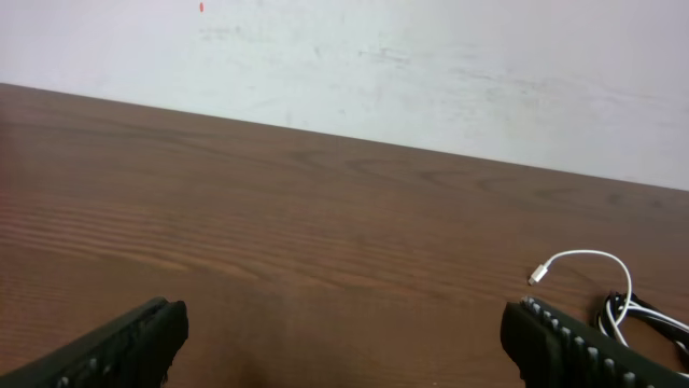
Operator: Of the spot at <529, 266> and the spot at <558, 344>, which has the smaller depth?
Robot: the spot at <558, 344>
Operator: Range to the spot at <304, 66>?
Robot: approx. 54.1 cm
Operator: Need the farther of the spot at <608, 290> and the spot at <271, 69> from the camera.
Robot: the spot at <271, 69>
